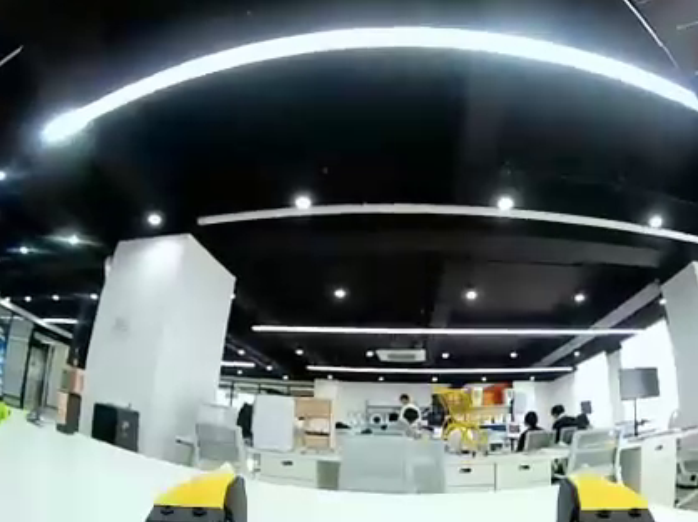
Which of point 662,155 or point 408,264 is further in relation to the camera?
point 408,264

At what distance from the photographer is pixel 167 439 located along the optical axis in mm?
2438

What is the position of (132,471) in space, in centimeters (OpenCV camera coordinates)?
(-58.9, 50.5, 66.9)

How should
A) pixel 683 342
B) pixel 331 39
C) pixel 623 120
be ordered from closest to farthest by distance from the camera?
pixel 331 39, pixel 623 120, pixel 683 342

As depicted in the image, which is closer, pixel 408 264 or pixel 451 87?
pixel 451 87

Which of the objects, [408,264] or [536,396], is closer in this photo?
[408,264]

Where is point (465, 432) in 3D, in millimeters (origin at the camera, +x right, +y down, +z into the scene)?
(895, 1348, 2429)

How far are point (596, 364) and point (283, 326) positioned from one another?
5630mm

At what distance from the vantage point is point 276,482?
2.003 meters

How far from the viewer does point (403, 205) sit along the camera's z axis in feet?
9.255

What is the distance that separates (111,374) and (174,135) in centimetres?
211.3

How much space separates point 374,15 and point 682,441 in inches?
151.75

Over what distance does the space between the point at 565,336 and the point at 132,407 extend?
5879mm

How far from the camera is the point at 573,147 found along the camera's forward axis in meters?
2.245

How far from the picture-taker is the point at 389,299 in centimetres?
487.0

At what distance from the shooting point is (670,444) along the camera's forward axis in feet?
5.006

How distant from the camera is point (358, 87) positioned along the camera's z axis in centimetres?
220.9

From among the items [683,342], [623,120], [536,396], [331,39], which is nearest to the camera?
[331,39]

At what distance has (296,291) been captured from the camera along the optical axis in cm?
491.2

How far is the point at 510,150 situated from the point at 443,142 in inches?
20.84

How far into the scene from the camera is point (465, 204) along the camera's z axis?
282.2cm

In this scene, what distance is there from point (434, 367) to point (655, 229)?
3.755 m

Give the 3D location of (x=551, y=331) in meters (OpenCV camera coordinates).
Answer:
(3.036, 0.998, 4.600)
